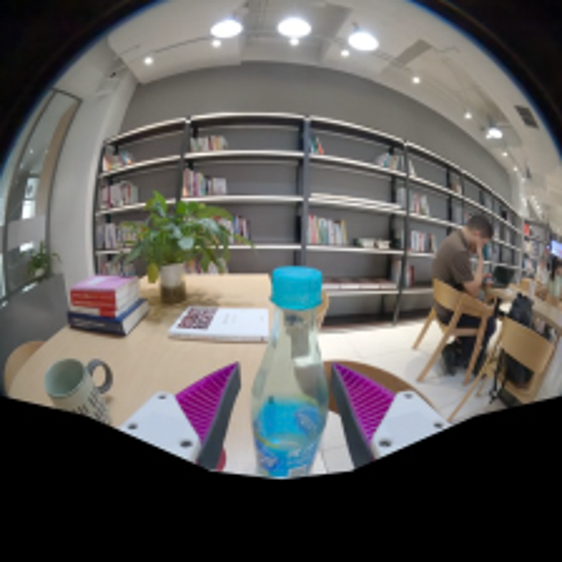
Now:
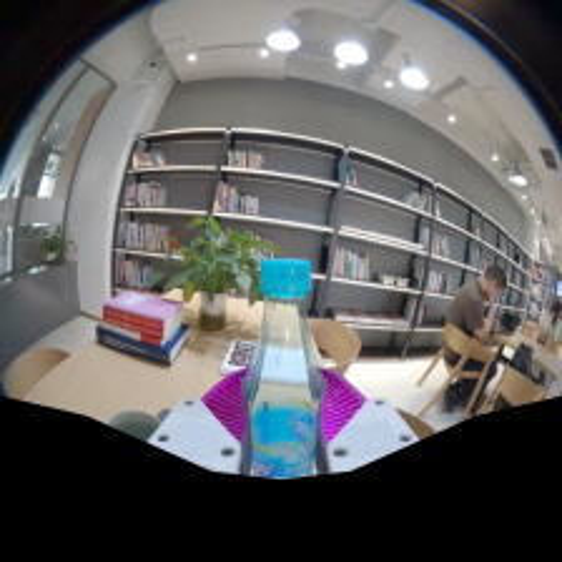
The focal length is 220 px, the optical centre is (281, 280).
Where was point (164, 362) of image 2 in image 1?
[119, 332]
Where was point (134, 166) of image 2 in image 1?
[104, 170]
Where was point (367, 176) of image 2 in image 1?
[333, 143]
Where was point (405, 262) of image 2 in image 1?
[384, 224]
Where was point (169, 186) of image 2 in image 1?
[139, 183]
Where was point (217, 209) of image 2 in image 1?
[185, 195]
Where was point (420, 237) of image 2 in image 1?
[396, 197]
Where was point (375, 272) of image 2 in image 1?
[353, 237]
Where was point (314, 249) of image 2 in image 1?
[287, 221]
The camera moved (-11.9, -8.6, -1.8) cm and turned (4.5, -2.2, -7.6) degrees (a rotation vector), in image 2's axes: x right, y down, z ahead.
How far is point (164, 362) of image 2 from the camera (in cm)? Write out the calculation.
In image 1: (119, 332)
Lens distortion: too large to triangulate
Estimated depth ≈ 45.7 cm
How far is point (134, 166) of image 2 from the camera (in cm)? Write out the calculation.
In image 1: (104, 170)
Lens distortion: too large to triangulate
Estimated depth ≈ 163.4 cm
